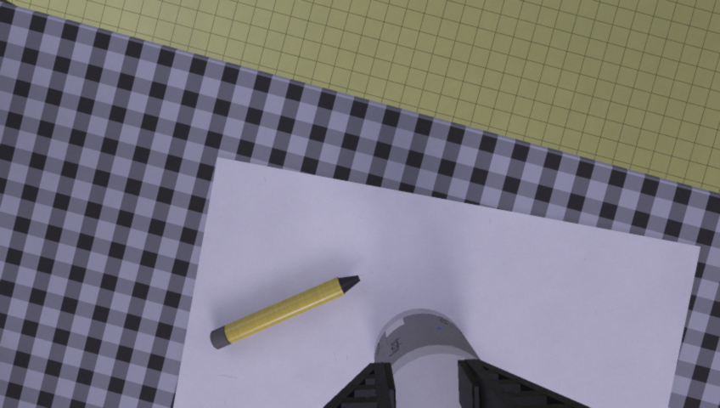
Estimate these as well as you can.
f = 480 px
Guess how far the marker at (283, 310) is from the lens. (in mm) The marker at (283, 310) sits about 343 millimetres away.
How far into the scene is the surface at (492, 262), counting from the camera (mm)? I'd say 355 millimetres.
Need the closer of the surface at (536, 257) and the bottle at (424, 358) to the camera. That would be the bottle at (424, 358).
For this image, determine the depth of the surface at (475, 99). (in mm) Looks like 1113 millimetres.
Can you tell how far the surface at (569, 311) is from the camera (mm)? The camera is 355 millimetres from the surface at (569, 311).
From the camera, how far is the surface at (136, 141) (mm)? Estimated at 357 millimetres.
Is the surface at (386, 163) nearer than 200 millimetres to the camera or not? No
